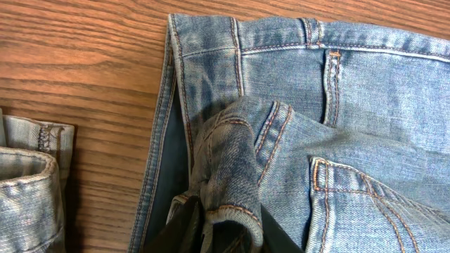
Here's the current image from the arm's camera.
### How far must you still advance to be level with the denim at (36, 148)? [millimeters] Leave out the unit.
46

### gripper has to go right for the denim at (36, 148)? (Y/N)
N

